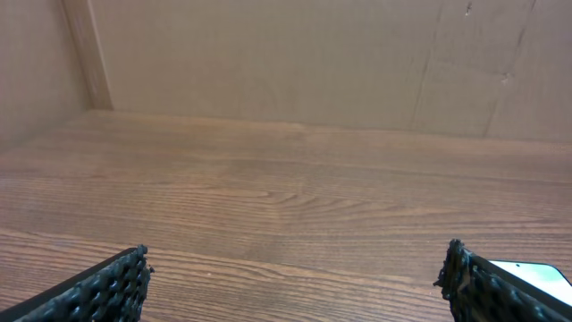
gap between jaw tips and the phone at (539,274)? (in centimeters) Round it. 32
